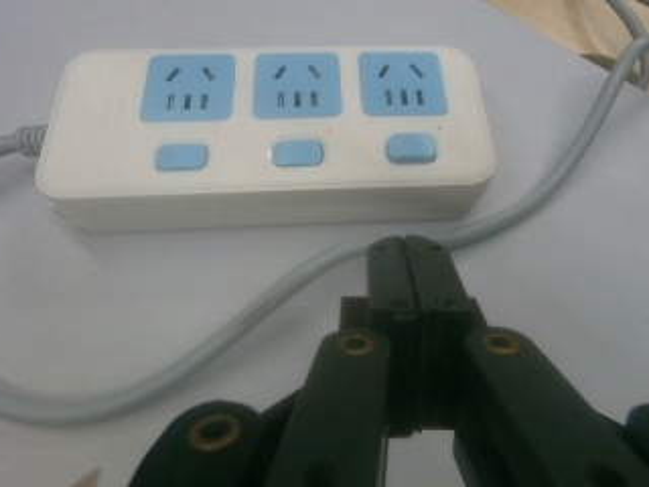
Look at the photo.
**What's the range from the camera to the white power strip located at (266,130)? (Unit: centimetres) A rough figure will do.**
17

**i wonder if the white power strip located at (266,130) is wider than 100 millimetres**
No.

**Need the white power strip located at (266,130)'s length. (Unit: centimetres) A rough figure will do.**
17

